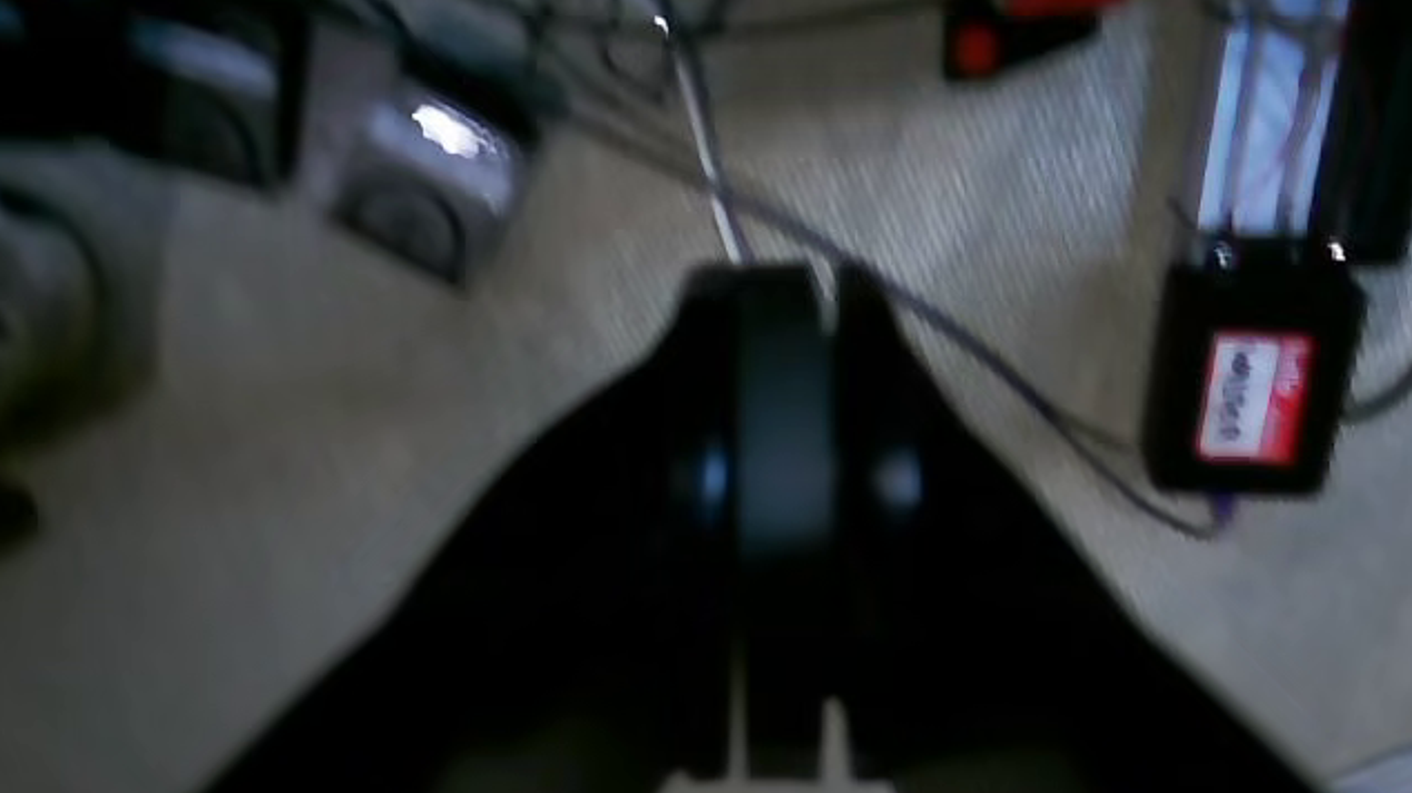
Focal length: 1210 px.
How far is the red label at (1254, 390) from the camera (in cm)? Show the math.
Real size ≈ 6.9 cm
Endpoints: (1242, 463), (1264, 333)
Apparent size = √((1264 − 1242)² + (463 − 333)²) = 132 px
Distance from the camera = focal length × real size ÷ apparent size = 1210 × 6.9 ÷ 132 = 63.2 cm
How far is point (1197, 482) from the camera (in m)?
0.635
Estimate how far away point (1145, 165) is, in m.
0.689
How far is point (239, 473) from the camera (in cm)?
86.9
